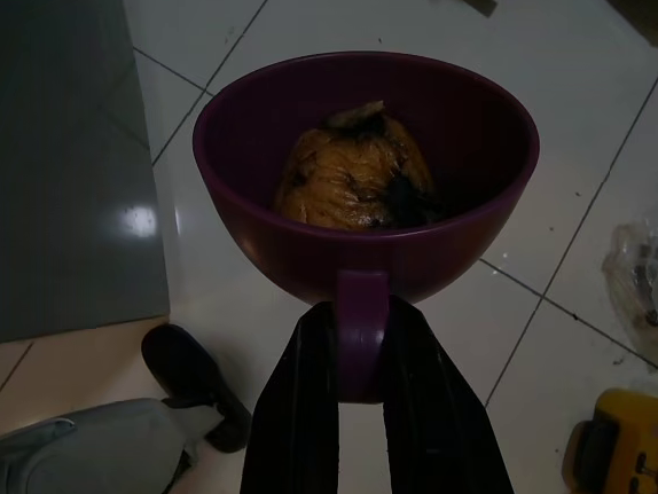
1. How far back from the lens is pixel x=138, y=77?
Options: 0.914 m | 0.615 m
0.615 m
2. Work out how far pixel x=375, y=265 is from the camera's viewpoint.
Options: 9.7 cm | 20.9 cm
9.7 cm
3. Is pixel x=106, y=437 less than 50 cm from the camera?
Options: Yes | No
Yes
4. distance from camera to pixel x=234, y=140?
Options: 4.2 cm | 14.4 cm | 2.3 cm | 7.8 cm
14.4 cm
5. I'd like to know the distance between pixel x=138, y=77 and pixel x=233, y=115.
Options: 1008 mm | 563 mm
563 mm
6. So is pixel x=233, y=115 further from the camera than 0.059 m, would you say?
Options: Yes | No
Yes
